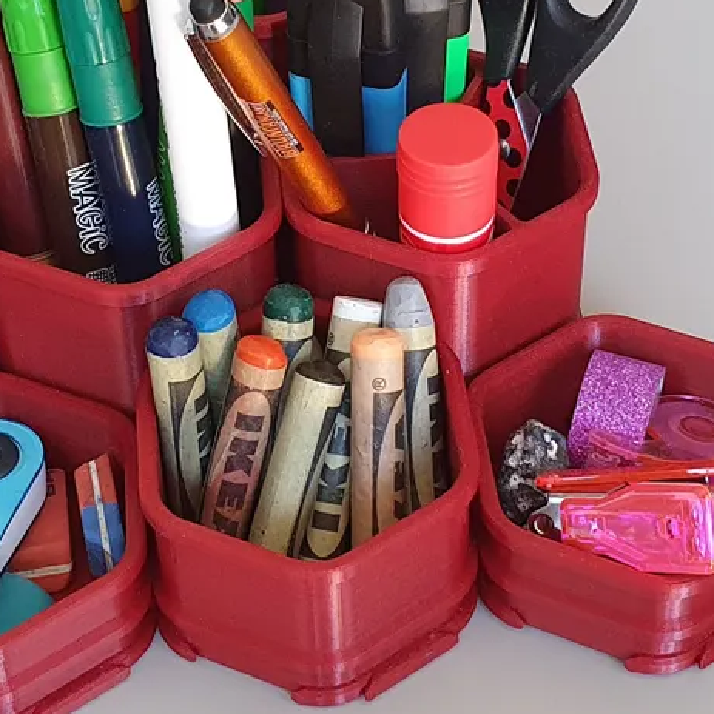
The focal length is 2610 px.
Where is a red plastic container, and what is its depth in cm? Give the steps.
Pixel: (321, 600)
Opposite edges: (154, 594), (475, 569)
Apparent span = √((475 − 154)² + (594 − 569)²) = 322 px
Actual span ≈ 7.2 cm
Depth = focal length × actual span ÷ apparent span = 2610 × 7.2 ÷ 322 = 58.4 cm
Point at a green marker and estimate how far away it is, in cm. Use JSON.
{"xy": [105, 87], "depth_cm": 61.6}
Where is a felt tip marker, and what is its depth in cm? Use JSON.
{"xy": [45, 85], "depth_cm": 62.3}
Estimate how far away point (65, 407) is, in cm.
63.5
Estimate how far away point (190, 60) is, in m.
0.598
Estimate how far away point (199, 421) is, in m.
0.602
